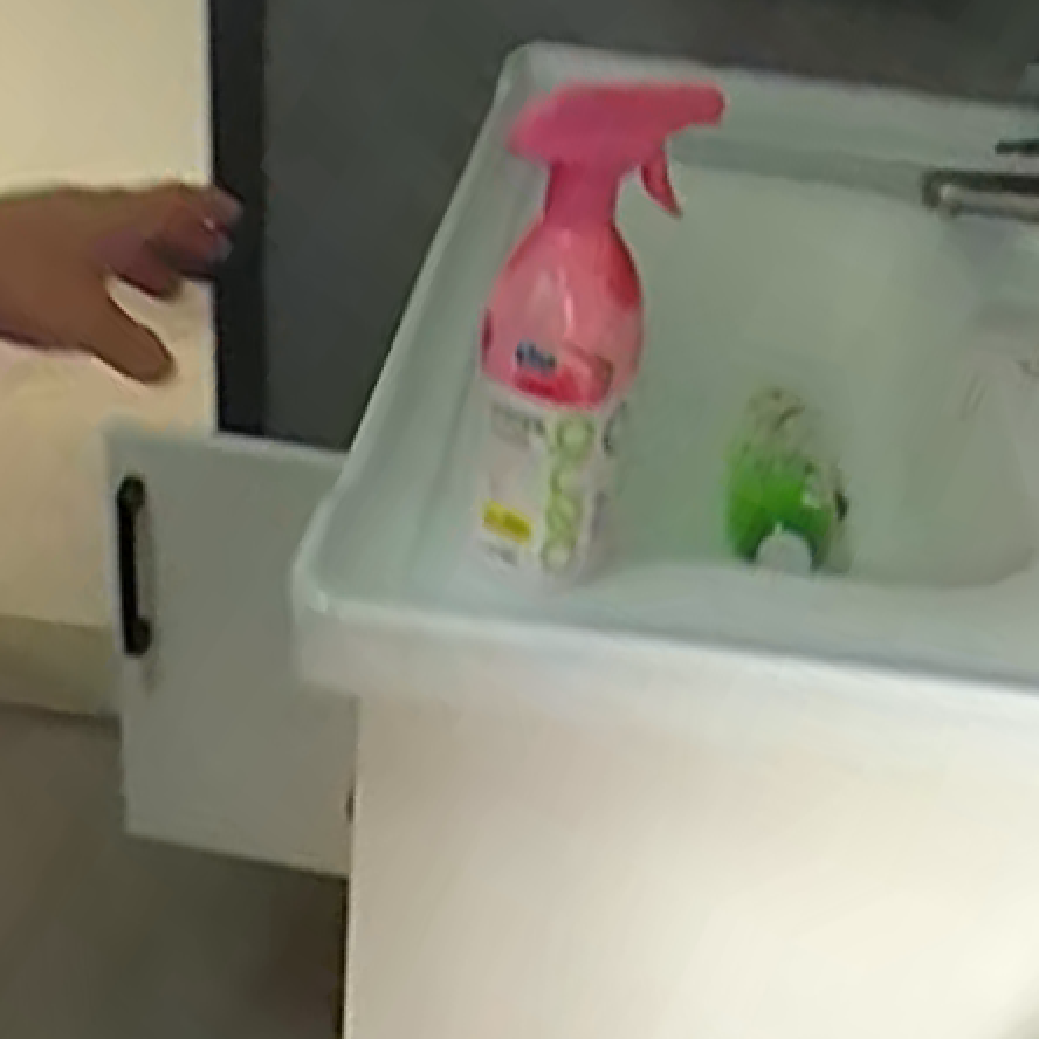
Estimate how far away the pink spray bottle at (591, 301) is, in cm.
71.0
